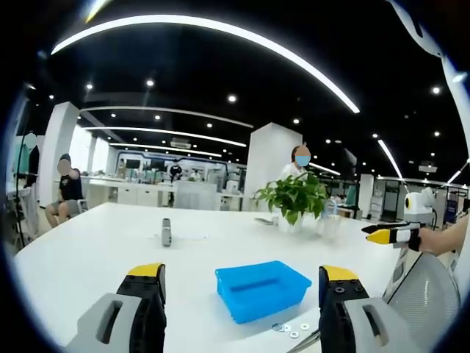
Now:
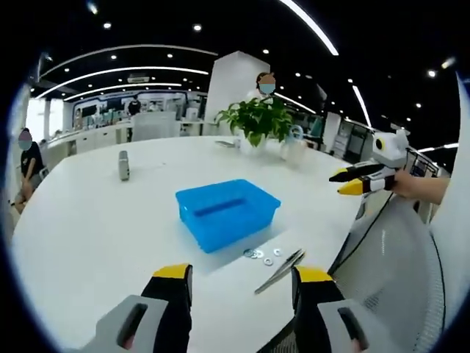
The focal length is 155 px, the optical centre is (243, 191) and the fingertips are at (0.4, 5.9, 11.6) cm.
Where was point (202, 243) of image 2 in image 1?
[235, 315]
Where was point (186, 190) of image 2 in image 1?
[225, 268]
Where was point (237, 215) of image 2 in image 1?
[270, 293]
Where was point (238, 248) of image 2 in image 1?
[267, 322]
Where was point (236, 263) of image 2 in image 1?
[264, 334]
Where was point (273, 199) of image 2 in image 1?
[305, 279]
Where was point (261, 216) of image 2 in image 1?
[292, 294]
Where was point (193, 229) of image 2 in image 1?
[228, 303]
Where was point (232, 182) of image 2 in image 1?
[268, 263]
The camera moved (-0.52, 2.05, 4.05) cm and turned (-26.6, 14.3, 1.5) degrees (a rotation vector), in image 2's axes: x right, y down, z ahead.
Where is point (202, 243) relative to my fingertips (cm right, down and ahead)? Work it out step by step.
Match in image 1: (235, 315)
Lens distortion: too large to triangulate
Depth ≈ 21.5 cm
Right of the camera ≈ -6.1 cm
Down from the camera ≈ 7.7 cm
From the fingertips = (right, down, depth) - fingertips = (-6.1, 7.7, 21.5) - (0.4, 5.9, 11.6) = (-6.5, 1.8, 9.9) cm
Is that point where the fingertips would close? no
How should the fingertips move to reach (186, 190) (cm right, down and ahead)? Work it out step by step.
Match in image 1: (225, 268)
Lens distortion: small
With the camera's turn undone = (225, 268) rotated by (26.6, -14.3, -1.5) degrees = (188, 193)
Parallax in y = 193 - 190 = 3 px, too small to triangulate
Depth ≈ 27.4 cm
Right of the camera ≈ -10.6 cm
Down from the camera ≈ -0.2 cm
From the fingertips = (right, down, depth) - fingertips = (-10.6, -0.2, 27.4) - (0.4, 5.9, 11.6) = (-11.0, -6.1, 15.8) cm
Is that point where the fingertips would close? no
